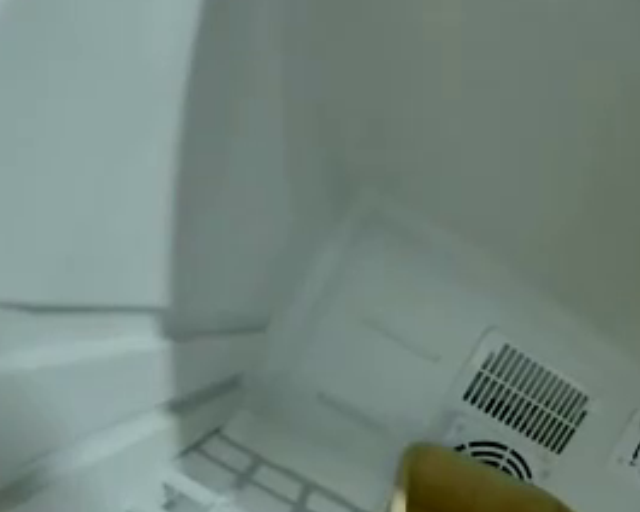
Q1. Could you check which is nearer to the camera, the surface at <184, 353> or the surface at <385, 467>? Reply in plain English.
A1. The nearer one is the surface at <184, 353>.

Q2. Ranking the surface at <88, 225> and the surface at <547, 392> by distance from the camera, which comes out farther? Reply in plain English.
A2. The surface at <547, 392> lies farther out.

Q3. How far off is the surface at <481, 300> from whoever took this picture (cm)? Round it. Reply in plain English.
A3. The camera is 23 centimeters from the surface at <481, 300>.

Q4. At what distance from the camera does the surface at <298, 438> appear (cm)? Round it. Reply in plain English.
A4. Close to 23 centimeters.

